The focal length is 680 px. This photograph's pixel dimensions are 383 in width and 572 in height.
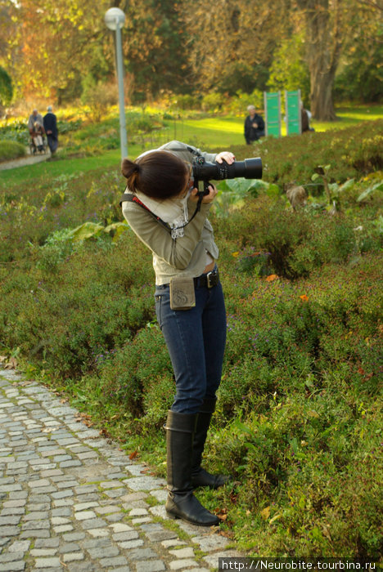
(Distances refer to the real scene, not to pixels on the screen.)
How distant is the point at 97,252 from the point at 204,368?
4867mm

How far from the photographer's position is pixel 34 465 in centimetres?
446

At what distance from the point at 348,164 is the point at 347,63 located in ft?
86.0

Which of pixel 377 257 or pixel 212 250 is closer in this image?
pixel 212 250

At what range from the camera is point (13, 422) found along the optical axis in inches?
210

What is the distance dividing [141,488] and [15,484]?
0.79m

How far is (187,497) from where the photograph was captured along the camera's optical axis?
353 cm

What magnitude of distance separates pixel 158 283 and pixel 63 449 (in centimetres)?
186

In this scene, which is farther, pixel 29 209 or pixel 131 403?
pixel 29 209

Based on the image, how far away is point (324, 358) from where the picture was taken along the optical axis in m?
4.62

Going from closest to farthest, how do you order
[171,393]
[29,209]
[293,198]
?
[171,393] < [293,198] < [29,209]

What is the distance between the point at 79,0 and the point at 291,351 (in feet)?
91.7

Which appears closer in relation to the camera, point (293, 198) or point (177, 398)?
point (177, 398)

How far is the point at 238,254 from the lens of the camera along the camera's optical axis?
6.80 meters

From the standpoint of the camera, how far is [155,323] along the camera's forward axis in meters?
5.77

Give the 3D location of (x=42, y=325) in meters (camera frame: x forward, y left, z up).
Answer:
(6.54, 1.42, -0.38)

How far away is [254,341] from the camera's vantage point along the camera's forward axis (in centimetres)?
471

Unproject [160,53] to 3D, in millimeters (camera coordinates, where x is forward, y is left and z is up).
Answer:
(48344, 2175, 16501)

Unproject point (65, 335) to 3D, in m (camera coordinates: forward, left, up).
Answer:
(6.10, 1.12, -0.44)

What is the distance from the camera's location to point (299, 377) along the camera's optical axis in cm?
439

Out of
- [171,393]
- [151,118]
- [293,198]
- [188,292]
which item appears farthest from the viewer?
[151,118]

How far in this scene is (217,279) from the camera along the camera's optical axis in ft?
11.5

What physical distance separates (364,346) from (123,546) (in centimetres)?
203
